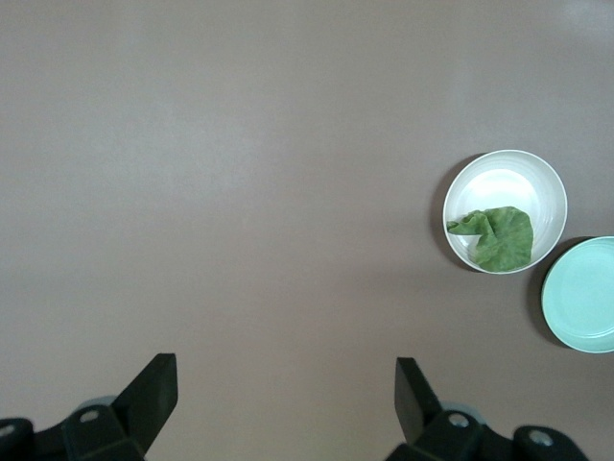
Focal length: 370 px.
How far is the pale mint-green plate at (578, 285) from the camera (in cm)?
63.4
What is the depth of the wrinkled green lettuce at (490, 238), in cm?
59.7
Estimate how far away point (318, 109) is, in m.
0.588
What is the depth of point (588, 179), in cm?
60.5
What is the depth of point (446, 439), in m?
0.097
